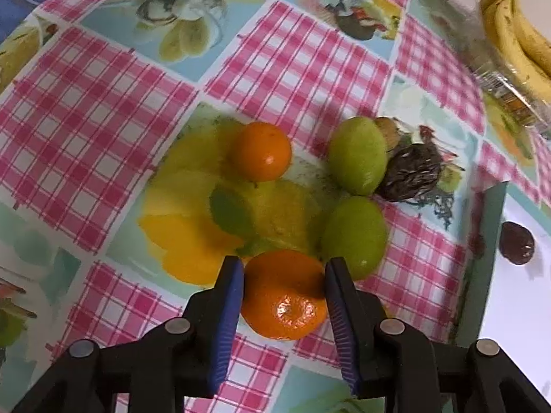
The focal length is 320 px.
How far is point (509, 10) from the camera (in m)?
0.249
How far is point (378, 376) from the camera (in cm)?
6.4
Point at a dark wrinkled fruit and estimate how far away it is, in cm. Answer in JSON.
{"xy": [413, 171], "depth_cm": 20.4}
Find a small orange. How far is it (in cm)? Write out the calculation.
Position in the image: (261, 152)
Opposite edges: (243, 177), (279, 129)
Size in pixels = sqrt((279 - 243)^2 + (177 - 129)^2) = 60 px
Physical size ≈ 3.3 cm
Distance = focal length * physical size / size in pixels = 320 * 3.3 / 60 = 17.6 cm
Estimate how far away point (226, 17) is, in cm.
22.3
